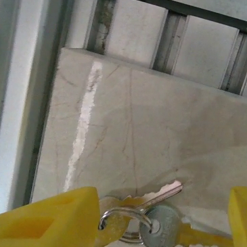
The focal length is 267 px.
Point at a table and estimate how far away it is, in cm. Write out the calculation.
Pixel: (151, 119)
Endpoints: (205, 223), (226, 93)
Span in pixels = √((226 - 205)² + (223 - 93)²) = 132 px
True span ≈ 5.2 cm
Distance = focal length × true span / span in pixels = 267 × 5.2 / 132 = 10.5 cm
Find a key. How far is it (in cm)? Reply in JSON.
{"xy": [159, 229], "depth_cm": 10.5}
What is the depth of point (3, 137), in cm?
10.7
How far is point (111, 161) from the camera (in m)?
0.104
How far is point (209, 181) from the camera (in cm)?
10.1
